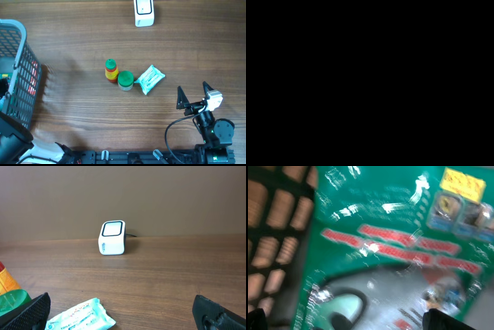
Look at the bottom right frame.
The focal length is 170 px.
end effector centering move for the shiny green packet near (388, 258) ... right: 2.7 centimetres / up: 2.5 centimetres
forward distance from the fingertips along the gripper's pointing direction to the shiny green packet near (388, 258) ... 2.7 centimetres
